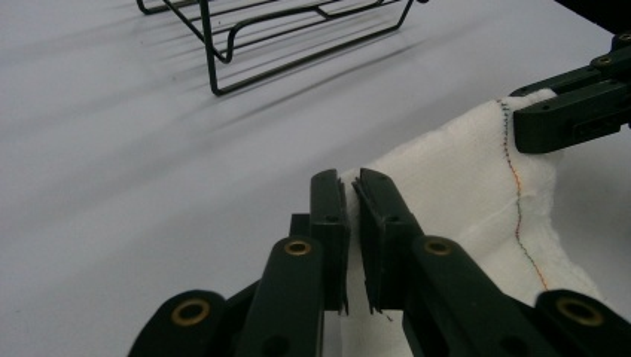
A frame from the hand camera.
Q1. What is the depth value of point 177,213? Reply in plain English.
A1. I'd estimate 16.6 cm.

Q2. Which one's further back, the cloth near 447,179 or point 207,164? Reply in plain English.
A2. I'd go with point 207,164.

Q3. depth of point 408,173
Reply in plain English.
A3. I'd estimate 12.3 cm.

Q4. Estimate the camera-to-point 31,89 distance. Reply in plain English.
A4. It's about 19.2 cm away.

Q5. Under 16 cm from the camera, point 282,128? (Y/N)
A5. N.

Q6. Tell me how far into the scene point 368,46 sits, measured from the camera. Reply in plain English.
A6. About 28.4 cm from the camera.

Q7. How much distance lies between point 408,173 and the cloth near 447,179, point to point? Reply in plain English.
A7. ~2.4 cm

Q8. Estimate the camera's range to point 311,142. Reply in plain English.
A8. Somewhere near 21.0 cm.

